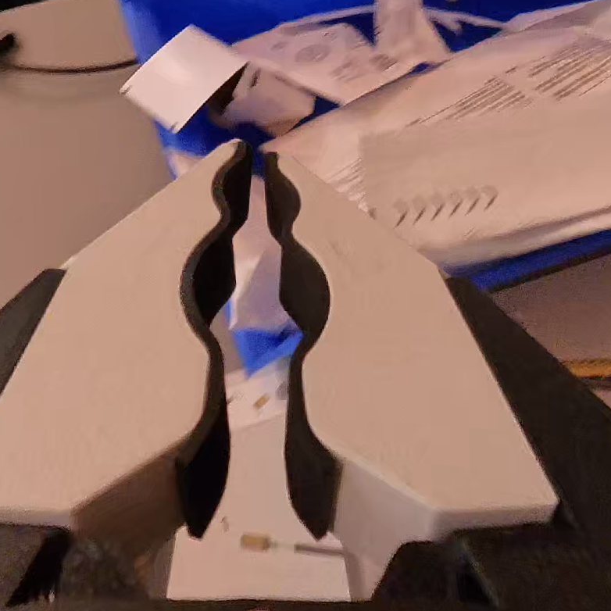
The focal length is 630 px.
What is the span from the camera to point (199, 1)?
1.030ft

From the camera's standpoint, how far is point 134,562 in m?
0.077

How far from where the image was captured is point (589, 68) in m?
0.304

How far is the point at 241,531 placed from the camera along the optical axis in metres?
0.292

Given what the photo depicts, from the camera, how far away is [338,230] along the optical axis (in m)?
0.106

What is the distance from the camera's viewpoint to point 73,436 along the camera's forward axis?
0.239ft

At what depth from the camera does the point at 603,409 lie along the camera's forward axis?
8.0 cm

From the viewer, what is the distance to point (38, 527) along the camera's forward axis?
65 millimetres

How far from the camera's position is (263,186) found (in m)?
0.129
